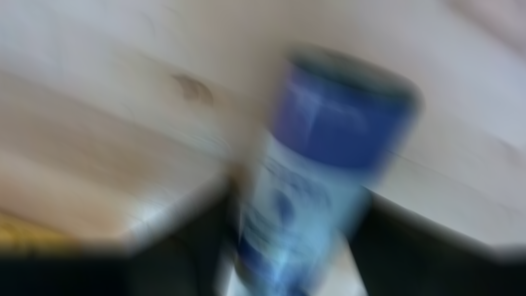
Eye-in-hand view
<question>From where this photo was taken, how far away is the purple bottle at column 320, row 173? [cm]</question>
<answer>6.7 centimeters</answer>
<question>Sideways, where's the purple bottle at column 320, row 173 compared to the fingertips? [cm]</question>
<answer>Right 0.4 centimeters</answer>
